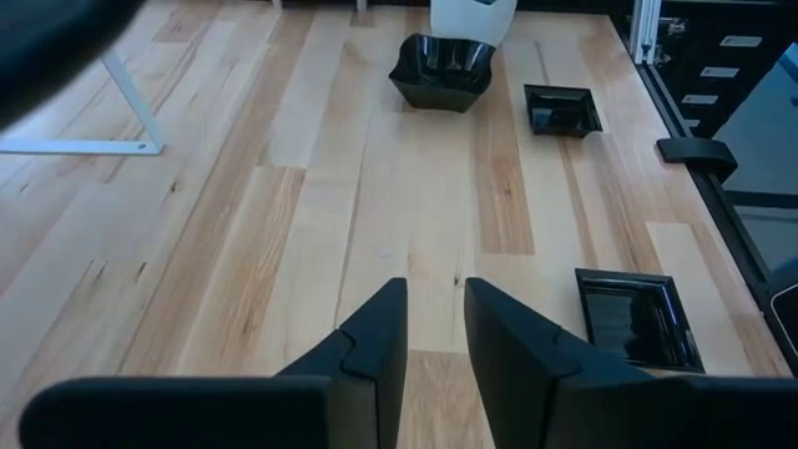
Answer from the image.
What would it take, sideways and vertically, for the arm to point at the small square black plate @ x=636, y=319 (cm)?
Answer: 13.7 to the right; 8.5 down
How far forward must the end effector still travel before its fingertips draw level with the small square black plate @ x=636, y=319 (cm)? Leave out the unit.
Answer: 12.2
